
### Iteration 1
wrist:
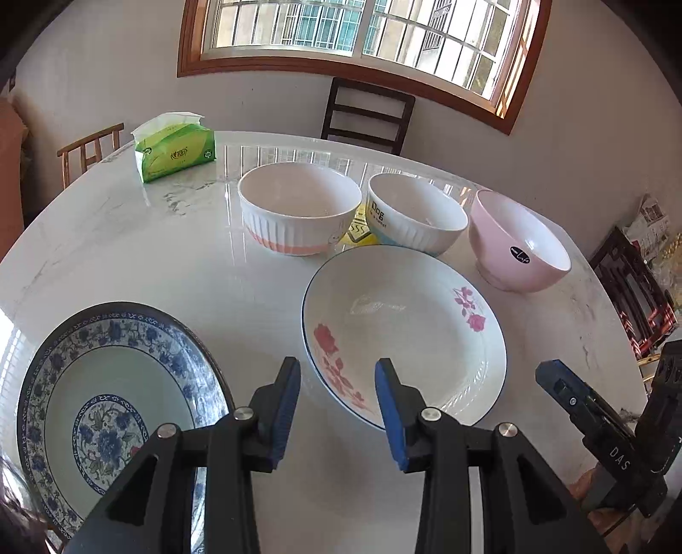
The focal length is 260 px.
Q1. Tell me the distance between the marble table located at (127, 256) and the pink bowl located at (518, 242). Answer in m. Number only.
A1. 0.397

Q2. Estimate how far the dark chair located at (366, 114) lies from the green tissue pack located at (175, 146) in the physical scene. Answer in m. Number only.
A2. 0.850

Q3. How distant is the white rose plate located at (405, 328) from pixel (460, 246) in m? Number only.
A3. 0.182


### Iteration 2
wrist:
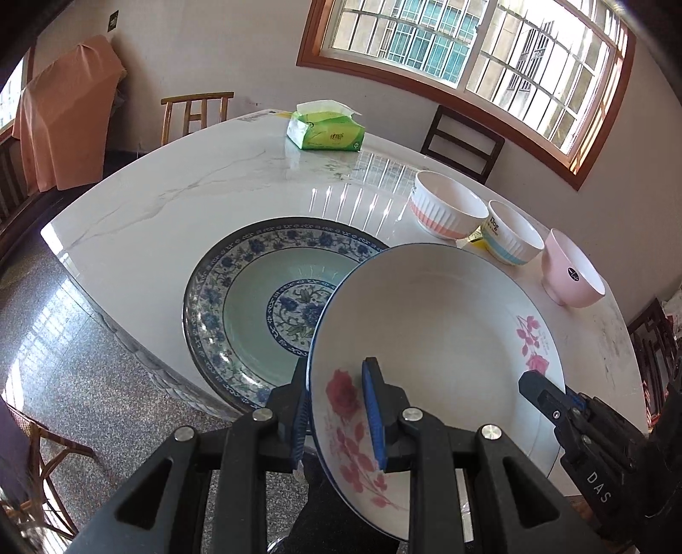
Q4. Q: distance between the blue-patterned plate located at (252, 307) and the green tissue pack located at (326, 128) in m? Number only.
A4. 0.395

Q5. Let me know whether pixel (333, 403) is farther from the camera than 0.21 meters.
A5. No


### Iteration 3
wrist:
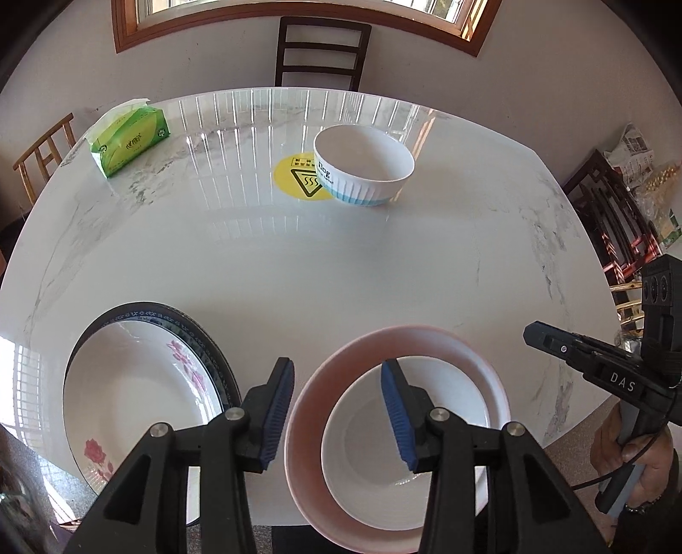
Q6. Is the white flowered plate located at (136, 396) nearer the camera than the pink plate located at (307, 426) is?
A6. No


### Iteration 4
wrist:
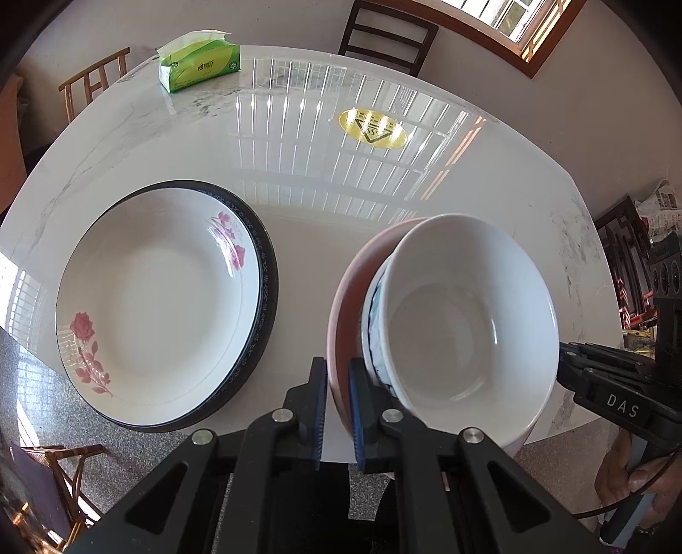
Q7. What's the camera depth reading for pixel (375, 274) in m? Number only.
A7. 0.125

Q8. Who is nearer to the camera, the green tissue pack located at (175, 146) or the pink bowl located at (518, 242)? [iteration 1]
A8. pink bowl

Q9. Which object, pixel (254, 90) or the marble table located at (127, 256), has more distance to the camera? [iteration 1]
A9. pixel (254, 90)

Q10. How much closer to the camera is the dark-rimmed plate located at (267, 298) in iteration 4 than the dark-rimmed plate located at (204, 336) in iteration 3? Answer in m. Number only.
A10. 0.024

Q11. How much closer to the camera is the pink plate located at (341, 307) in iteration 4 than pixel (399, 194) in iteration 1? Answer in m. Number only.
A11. 0.175

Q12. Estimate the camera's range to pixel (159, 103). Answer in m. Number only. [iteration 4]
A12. 0.254

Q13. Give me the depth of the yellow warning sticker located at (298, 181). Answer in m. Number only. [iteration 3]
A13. 0.300

